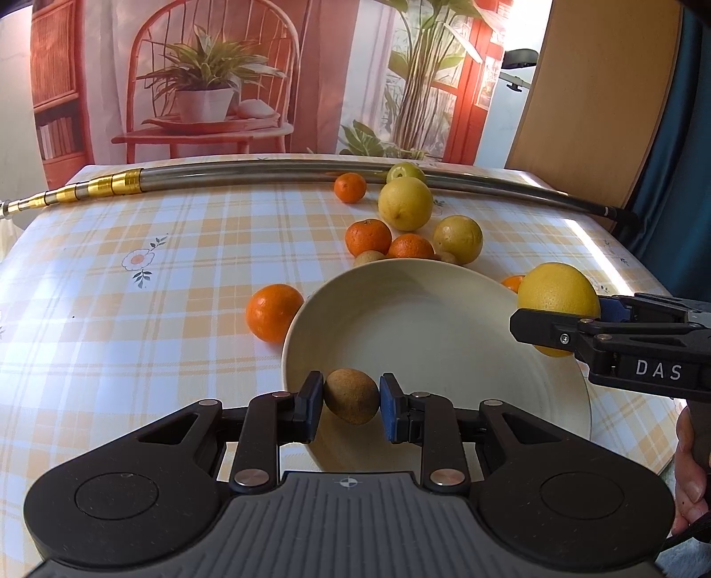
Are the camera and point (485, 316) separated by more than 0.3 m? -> No
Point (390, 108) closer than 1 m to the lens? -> Yes
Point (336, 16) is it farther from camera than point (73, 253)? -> Yes
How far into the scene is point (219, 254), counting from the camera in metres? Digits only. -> 0.267
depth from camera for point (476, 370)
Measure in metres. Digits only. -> 0.210
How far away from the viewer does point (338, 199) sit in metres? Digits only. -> 0.366
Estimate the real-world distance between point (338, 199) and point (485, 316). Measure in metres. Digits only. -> 0.213
